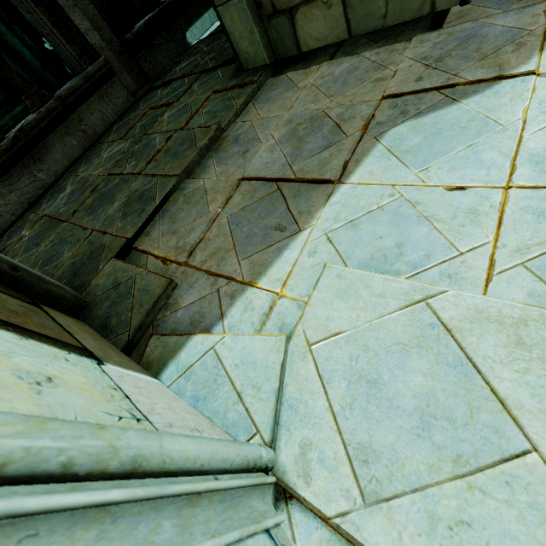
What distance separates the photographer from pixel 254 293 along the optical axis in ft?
5.23

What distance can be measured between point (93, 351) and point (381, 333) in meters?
1.35

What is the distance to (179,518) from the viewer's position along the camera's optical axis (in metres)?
0.61

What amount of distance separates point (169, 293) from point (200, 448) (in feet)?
4.38

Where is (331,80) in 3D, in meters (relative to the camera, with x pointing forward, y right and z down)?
(2.65, 0.57, -1.87)

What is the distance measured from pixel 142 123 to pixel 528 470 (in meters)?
5.46

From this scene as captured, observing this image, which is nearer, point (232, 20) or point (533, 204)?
point (533, 204)

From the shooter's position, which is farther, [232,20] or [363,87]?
[232,20]

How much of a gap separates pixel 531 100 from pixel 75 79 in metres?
5.80

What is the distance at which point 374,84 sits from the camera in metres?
2.29

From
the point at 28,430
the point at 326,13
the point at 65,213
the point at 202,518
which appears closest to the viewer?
the point at 28,430

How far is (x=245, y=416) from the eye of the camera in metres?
1.16

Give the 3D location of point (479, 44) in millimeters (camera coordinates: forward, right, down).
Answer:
(1962, 1481, -1640)

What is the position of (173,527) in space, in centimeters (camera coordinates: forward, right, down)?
(58, -21, 54)

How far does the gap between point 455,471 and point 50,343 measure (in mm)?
1493

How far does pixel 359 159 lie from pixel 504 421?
1637mm

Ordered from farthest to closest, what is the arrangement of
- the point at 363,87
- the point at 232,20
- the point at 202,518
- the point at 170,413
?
the point at 232,20, the point at 363,87, the point at 170,413, the point at 202,518

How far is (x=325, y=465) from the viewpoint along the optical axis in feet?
3.23

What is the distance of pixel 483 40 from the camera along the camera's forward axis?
1968mm

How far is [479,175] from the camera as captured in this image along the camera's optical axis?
4.76 ft

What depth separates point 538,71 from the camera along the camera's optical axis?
1.63m

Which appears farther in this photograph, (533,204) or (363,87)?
(363,87)

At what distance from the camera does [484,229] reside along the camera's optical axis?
1.27m
